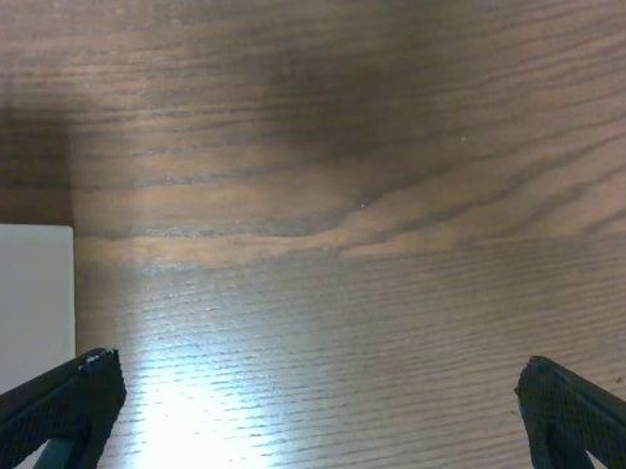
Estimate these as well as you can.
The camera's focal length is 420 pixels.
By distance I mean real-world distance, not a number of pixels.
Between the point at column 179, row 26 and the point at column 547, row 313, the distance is 0.26 metres.
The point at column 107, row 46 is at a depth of 0.22 metres.
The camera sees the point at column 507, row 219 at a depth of 0.24 metres.
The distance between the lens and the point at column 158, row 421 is 0.22 metres.
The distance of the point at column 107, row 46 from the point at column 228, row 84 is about 0.07 metres.
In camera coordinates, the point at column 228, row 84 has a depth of 0.23 metres.
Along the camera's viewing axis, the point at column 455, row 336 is 0.23 metres out.
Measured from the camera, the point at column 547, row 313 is 0.24 metres away.
